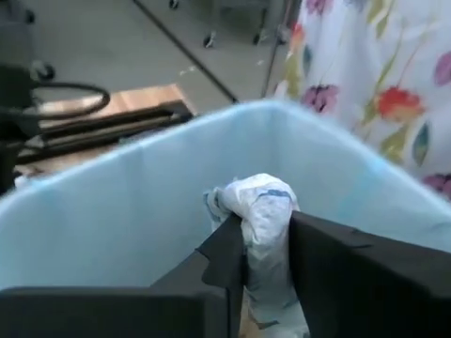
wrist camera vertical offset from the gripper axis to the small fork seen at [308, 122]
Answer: I don't see a small fork.
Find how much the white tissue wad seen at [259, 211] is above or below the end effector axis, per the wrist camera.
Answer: I'd say 0.011 m up.
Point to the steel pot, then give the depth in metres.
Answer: The camera can't see the steel pot from here.
